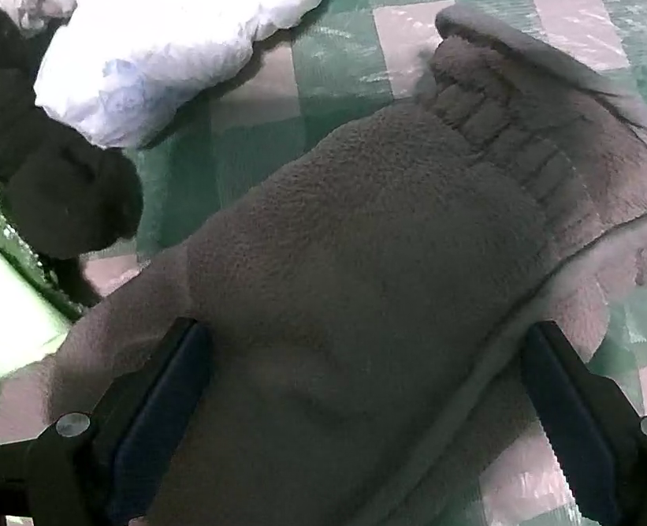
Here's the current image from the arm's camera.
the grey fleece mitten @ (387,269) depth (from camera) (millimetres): 109
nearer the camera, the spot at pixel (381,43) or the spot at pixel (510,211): spot at pixel (510,211)
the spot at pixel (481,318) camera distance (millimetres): 109
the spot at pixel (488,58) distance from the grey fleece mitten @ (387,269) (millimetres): 59
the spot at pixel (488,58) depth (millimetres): 110
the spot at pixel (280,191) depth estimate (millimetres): 113
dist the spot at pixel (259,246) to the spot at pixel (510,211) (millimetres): 59
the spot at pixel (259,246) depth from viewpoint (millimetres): 113
